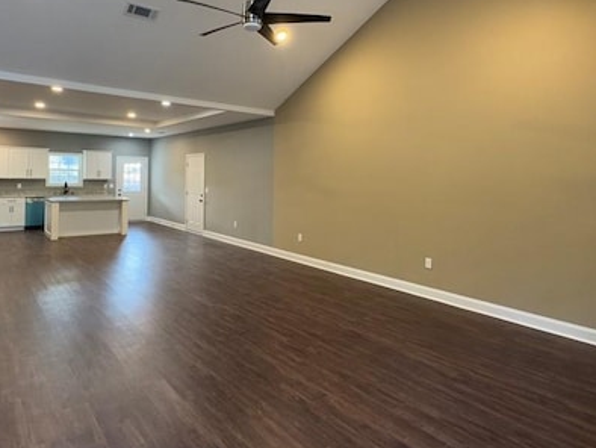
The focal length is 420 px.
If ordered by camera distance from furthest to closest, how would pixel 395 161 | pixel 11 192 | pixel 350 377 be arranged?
pixel 11 192, pixel 395 161, pixel 350 377

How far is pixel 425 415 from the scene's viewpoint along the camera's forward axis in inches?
113

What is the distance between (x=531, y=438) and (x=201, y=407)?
6.27 ft

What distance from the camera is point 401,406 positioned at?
116 inches

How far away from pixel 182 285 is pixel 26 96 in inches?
155

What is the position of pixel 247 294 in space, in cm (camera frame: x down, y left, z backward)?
(83, 65, -524)

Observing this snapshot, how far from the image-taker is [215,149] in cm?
925

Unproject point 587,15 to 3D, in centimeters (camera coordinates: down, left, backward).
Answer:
(-190, -259, -390)

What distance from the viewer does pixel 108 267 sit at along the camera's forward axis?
20.5 ft

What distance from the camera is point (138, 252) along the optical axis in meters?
7.52

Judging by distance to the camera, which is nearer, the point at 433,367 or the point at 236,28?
the point at 433,367

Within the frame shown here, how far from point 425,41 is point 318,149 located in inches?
88.5

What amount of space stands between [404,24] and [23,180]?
9783mm

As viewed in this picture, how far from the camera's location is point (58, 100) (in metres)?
6.36

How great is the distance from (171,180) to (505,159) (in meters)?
8.58

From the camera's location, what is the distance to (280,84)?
658cm

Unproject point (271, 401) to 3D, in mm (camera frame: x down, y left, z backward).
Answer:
(1122, 193, -2865)

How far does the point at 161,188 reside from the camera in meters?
11.6

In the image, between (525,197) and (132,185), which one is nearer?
(525,197)

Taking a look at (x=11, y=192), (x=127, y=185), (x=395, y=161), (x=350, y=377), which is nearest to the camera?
(x=350, y=377)

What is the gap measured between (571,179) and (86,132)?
10.4 m

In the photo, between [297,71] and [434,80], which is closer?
[434,80]

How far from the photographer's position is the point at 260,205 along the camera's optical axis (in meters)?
8.06
